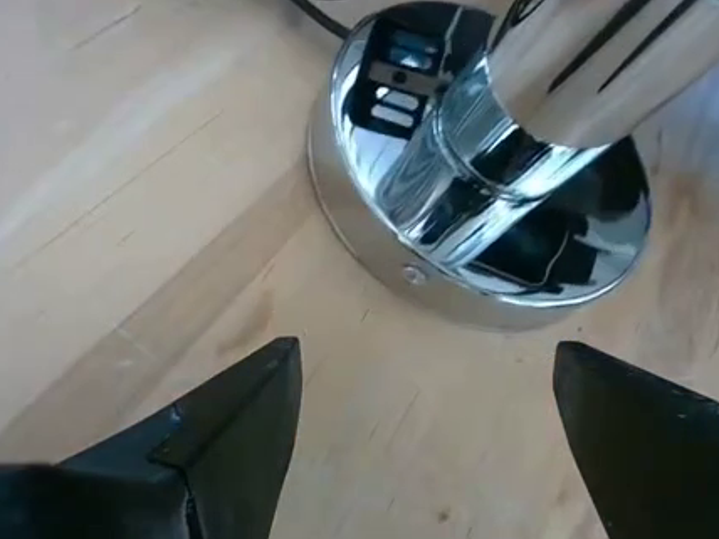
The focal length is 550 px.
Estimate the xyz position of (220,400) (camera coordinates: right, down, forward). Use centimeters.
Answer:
(-1.9, 1.8, 7.6)

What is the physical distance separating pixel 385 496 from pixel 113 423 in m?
0.055

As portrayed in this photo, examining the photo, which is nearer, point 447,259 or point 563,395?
point 563,395

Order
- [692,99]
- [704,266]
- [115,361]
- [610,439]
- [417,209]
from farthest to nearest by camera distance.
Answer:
[692,99] > [704,266] > [417,209] > [115,361] > [610,439]

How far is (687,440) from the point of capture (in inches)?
2.55

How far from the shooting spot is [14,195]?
0.372 feet

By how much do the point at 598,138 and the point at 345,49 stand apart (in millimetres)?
67

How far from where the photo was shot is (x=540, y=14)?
0.104 m

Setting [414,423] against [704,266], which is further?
[704,266]

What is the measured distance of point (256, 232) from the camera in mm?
128

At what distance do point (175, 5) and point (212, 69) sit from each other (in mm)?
23

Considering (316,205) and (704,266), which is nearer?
(316,205)

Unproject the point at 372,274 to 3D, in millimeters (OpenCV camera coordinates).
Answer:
(3, 1, 134)

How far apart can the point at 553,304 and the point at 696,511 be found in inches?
2.77

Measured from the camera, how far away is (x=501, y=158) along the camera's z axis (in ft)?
0.401

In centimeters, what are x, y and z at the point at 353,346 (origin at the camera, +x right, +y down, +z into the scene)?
(-0.1, 1.7, 12.3)

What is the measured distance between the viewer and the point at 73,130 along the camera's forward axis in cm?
12.4

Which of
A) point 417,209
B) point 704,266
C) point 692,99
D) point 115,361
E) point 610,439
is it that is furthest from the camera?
point 692,99

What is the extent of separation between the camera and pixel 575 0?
0.316 feet

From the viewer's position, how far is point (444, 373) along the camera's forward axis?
0.415 feet

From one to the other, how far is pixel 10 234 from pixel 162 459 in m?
0.075

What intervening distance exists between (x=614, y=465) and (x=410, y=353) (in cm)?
5.3

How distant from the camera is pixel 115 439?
0.065 m
